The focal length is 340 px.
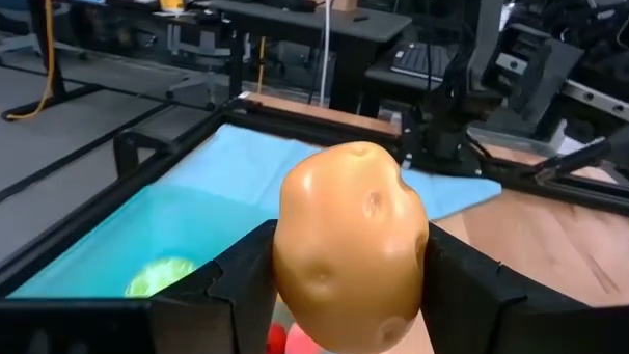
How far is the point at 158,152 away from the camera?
16.45 inches

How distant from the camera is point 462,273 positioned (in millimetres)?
70

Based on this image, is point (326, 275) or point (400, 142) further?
point (400, 142)

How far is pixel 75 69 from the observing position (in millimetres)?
2888

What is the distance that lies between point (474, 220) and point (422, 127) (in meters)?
0.178

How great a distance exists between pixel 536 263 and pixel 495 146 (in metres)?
0.289

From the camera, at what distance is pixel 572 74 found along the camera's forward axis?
0.257 meters

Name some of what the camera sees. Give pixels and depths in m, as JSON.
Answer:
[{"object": "potato", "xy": [351, 247], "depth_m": 0.075}, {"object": "teal tupperware floor", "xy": [116, 245], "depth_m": 0.258}]

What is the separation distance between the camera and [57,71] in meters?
2.162

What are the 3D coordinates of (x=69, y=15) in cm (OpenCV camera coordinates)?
(-223.2, -147.2, 302.7)

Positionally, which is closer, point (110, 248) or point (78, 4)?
point (110, 248)

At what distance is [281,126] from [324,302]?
19.87 inches

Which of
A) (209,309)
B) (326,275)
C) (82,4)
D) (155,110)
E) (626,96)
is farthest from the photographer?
(155,110)

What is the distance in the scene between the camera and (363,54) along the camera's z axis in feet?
2.625

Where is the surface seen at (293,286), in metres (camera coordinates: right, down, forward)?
(-0.005, 0.026, 0.081)

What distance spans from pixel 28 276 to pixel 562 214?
2.052 ft

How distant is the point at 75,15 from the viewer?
3.050 metres

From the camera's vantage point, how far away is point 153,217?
0.290 m
